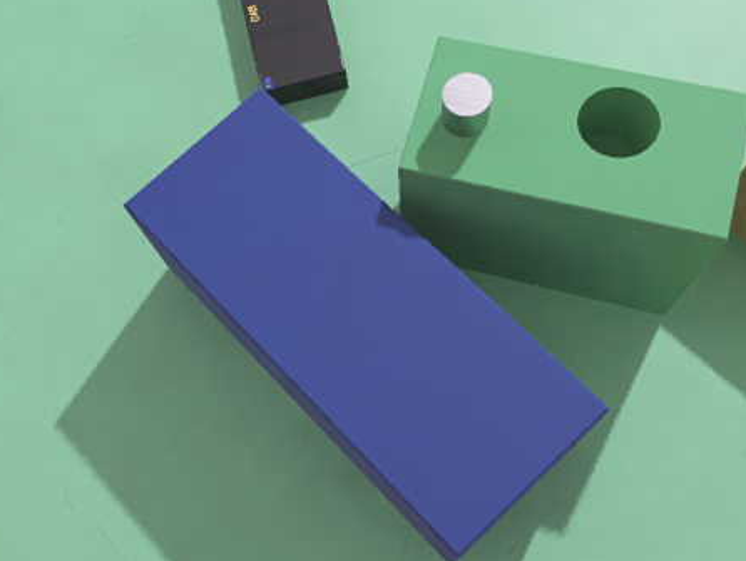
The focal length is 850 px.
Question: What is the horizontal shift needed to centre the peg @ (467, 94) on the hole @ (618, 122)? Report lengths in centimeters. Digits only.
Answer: 4.5

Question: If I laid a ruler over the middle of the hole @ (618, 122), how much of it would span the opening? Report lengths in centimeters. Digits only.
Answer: 2.4

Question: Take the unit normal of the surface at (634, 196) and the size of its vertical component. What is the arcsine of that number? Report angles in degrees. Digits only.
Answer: 90

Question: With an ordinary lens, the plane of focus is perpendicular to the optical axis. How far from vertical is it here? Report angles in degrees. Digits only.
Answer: 68

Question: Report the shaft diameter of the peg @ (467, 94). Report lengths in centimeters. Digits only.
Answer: 1.4

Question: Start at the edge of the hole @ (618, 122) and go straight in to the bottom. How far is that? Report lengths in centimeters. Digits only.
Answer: 2.7

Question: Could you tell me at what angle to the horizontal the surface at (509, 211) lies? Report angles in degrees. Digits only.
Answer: 90

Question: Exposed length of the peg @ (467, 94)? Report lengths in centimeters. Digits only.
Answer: 1.2

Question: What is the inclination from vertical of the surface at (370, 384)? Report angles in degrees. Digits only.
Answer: 90

